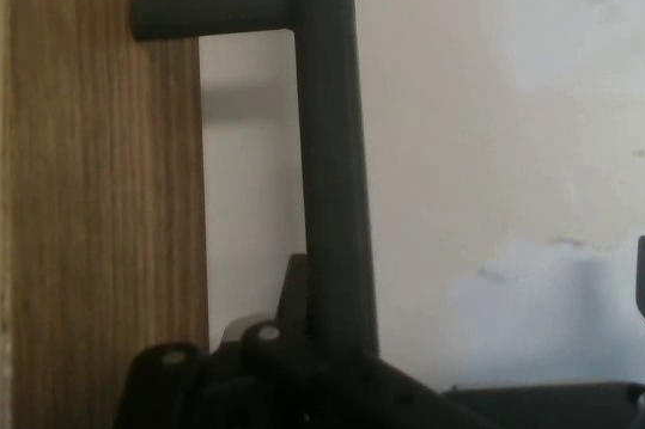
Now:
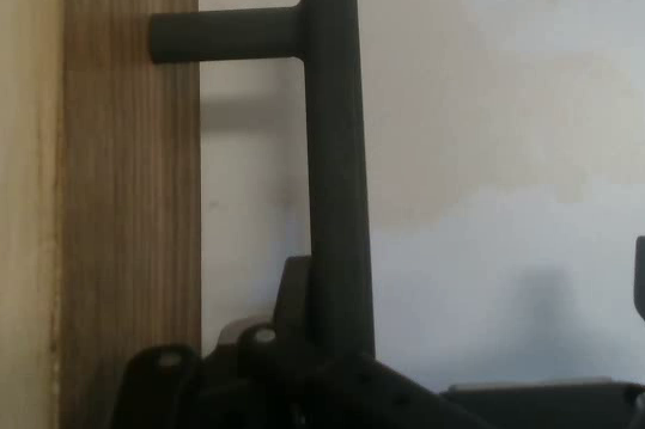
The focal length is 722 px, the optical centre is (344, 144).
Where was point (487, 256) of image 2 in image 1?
out of view
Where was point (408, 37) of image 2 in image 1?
out of view
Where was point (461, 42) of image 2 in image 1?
out of view
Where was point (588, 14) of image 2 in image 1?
out of view
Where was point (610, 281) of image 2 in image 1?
out of view
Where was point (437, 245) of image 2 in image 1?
out of view
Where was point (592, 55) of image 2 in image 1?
out of view
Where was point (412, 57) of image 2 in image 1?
out of view
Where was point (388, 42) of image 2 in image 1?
out of view
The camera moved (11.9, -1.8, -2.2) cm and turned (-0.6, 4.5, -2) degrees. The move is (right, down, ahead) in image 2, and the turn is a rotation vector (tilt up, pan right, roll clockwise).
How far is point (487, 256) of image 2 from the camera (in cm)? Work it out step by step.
In image 1: out of view, so can't triangulate
Estimated depth: about 24.8 cm
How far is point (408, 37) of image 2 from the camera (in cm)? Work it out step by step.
In image 1: out of view, so can't triangulate
Estimated depth: about 26.1 cm
